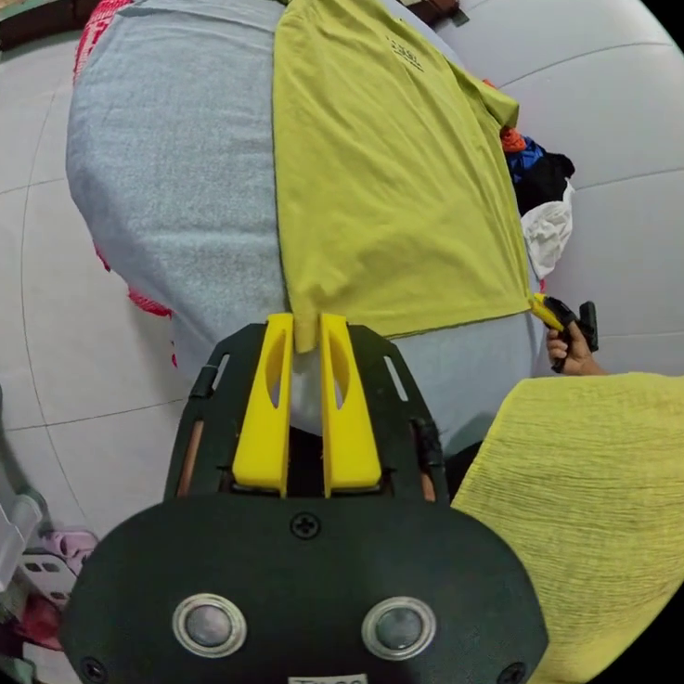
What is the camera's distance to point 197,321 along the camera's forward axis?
159 mm

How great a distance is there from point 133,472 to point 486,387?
1222mm

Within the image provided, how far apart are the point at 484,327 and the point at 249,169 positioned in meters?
0.420

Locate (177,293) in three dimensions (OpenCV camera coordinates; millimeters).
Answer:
(-107, -31, 148)

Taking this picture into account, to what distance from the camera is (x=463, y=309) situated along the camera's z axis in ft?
1.181

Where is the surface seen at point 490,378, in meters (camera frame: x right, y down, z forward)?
(0.270, 0.068, 0.436)

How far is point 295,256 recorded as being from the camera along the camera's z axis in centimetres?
19.6

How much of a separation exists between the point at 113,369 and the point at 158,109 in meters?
0.968

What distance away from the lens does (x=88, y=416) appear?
2.184 feet

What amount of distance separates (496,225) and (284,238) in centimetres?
44.5

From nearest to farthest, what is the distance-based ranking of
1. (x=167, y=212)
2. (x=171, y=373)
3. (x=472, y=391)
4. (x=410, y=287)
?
(x=167, y=212)
(x=410, y=287)
(x=472, y=391)
(x=171, y=373)

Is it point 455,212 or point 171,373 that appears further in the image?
point 171,373

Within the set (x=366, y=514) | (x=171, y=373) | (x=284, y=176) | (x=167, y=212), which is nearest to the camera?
(x=366, y=514)

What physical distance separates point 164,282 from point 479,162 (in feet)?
1.882

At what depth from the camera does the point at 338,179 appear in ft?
0.758

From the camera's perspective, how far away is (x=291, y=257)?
19.3cm

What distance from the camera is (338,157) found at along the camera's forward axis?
226 millimetres

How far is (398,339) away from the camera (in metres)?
0.280

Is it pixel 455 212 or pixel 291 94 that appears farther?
pixel 455 212

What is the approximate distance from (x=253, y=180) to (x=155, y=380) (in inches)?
37.00

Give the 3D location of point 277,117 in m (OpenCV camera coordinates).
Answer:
(-0.053, -0.207, 0.180)

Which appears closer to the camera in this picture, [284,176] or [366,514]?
[366,514]

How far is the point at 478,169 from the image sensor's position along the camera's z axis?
1.306ft
